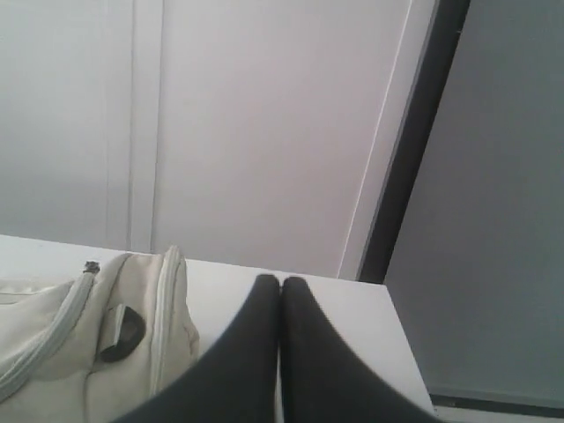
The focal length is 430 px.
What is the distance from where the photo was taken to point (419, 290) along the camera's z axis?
1.114m

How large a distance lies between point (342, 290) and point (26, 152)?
809mm

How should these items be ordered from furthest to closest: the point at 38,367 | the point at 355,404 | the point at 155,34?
the point at 155,34 → the point at 38,367 → the point at 355,404

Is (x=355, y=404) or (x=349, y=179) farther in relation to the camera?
(x=349, y=179)

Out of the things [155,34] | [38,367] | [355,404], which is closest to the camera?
[355,404]

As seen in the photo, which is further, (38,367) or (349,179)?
(349,179)

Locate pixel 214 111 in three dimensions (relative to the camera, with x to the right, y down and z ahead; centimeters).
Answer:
(-15.7, -19.4, 101.6)

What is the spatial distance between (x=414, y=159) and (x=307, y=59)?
327mm

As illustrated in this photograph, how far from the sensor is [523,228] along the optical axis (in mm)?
1036

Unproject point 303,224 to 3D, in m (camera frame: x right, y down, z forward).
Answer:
(0.057, 0.078, 1.128)

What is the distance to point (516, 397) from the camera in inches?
49.39

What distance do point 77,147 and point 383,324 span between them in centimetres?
80.0

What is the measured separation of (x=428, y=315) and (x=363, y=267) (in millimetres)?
220

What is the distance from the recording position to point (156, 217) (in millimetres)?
1114

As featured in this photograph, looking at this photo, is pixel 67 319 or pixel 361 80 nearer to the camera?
pixel 67 319

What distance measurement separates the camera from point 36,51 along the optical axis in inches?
37.31

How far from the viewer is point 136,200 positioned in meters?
1.095

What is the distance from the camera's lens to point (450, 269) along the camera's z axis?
1.087m

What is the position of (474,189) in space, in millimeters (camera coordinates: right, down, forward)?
(441, -12, 1000)

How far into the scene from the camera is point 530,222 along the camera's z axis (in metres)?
1.029

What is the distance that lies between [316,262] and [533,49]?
0.696 m

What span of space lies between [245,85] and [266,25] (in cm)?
13.8

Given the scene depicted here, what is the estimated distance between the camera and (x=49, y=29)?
0.932 meters
